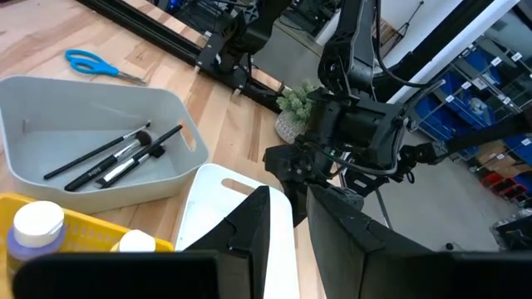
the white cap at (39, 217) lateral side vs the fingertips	left
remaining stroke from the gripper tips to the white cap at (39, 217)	0.064 m
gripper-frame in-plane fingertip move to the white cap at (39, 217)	left: 0.172 m, then down: 0.052 m
